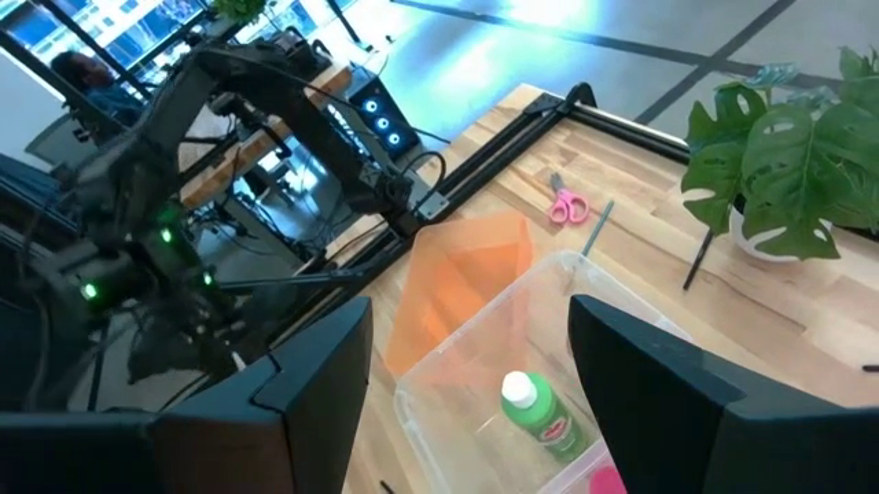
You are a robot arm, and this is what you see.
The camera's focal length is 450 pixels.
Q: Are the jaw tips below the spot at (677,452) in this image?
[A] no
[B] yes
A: A
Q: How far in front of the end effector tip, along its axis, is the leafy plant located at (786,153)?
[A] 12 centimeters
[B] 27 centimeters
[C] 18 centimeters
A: B
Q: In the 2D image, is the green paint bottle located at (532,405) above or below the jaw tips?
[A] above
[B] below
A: B
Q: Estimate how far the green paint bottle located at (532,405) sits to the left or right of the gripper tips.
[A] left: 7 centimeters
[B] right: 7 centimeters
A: B
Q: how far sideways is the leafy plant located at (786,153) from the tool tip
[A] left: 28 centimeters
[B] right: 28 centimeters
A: B
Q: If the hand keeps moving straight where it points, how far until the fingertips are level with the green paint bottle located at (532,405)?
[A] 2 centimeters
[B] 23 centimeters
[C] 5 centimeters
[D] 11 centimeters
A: B
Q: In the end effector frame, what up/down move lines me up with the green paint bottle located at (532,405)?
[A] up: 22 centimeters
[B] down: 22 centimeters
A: B
